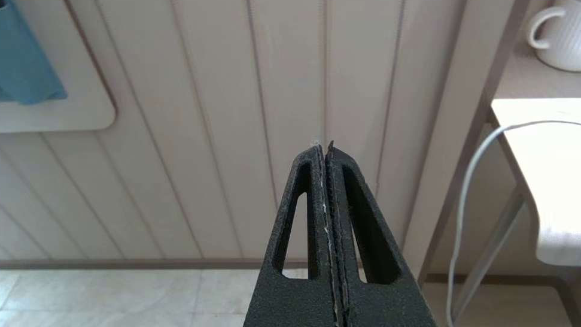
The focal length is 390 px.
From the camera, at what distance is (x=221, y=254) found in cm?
109.7

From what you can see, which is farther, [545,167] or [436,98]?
[436,98]

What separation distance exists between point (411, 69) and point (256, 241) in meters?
0.61

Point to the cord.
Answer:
[464, 193]

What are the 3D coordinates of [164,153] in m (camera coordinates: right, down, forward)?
(-0.266, -0.021, 0.826)

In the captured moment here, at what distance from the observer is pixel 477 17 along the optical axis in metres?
0.52

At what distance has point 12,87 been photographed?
66.4 centimetres

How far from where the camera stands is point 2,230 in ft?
3.40

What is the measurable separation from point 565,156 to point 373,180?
45.7 centimetres

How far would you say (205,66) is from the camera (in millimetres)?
684

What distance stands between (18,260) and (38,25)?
0.83m

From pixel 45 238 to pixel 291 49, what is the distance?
2.873 ft

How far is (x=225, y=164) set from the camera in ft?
2.79

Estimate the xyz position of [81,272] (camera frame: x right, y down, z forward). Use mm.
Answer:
(-615, 322, 1133)

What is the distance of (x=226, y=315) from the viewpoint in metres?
1.02

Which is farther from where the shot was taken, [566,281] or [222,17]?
[566,281]

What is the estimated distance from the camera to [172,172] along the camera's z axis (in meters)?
0.87

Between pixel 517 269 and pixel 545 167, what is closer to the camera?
pixel 545 167
